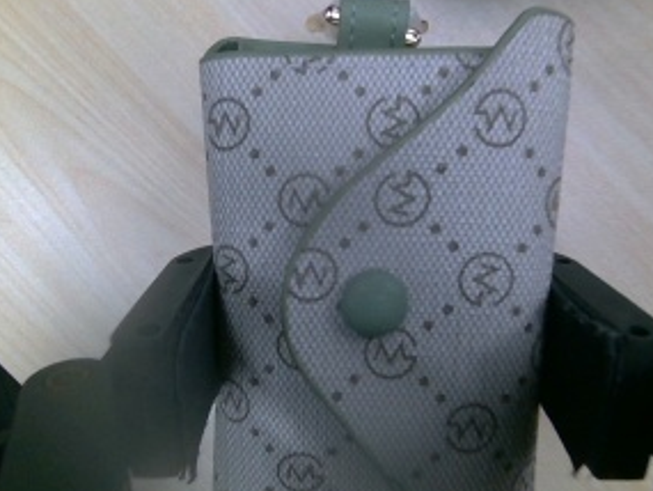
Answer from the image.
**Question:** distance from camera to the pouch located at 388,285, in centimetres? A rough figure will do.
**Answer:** 7 cm from the camera.

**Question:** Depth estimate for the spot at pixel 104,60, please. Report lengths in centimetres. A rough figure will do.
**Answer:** About 15 cm.

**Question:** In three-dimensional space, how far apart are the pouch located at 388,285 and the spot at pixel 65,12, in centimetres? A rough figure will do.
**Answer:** That's roughly 14 cm.

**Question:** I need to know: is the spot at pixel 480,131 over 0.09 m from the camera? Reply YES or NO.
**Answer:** NO

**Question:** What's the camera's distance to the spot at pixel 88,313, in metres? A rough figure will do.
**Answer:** 0.17 m or so.

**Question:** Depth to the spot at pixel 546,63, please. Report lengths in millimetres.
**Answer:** 66 mm.

